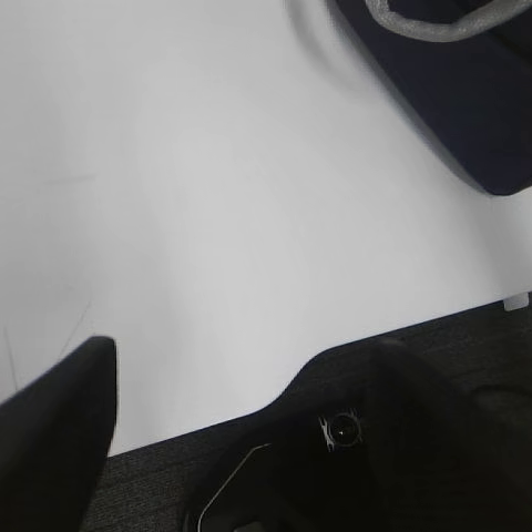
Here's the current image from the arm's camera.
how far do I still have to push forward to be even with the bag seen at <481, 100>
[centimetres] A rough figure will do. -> 28 centimetres.
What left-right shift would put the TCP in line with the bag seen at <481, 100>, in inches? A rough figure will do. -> 6 inches to the right, roughly.
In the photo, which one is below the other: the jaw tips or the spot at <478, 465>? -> The spot at <478, 465> appears below the jaw tips in the photo.
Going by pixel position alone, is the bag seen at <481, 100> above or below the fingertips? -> In the picture, the bag seen at <481, 100> is above the fingertips.
